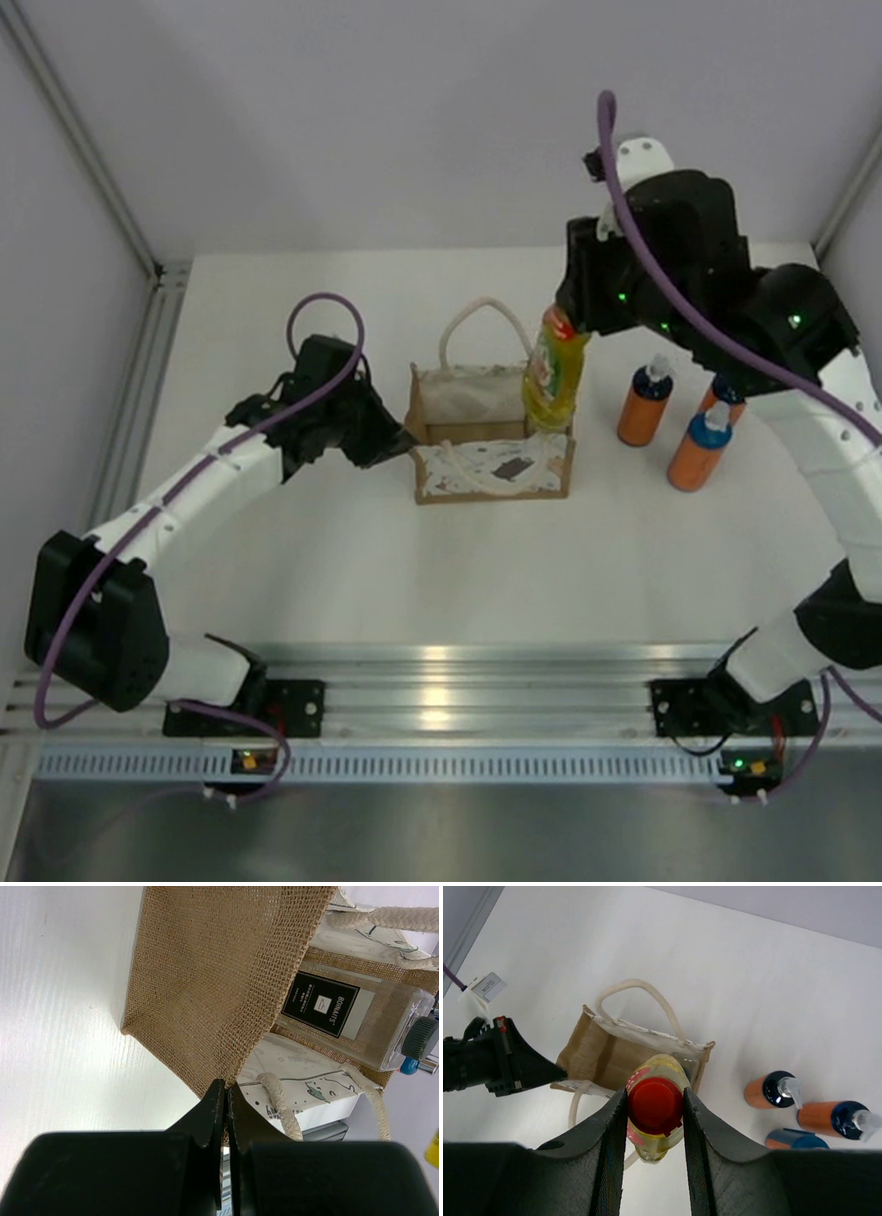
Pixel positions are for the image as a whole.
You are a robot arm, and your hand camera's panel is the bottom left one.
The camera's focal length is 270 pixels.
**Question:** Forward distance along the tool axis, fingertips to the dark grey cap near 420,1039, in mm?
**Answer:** 64 millimeters

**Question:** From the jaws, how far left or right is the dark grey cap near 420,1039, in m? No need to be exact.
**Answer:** right by 0.16 meters

